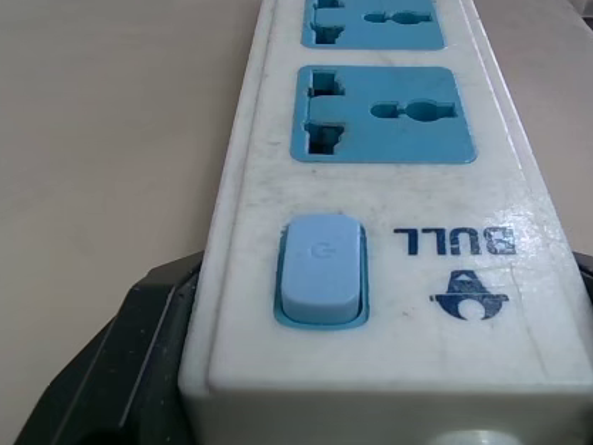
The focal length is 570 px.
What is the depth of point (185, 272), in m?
0.09
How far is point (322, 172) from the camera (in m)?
0.10
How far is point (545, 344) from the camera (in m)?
0.07
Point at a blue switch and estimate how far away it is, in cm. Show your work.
Position in the image: (320, 267)
Endpoints: (278, 271), (367, 271)
Apparent size = 367 − 278 = 89 px
True size ≈ 1.3 cm
Distance from the camera = focal length × true size / apparent size = 570 × 1.3 / 89 = 8.3 cm
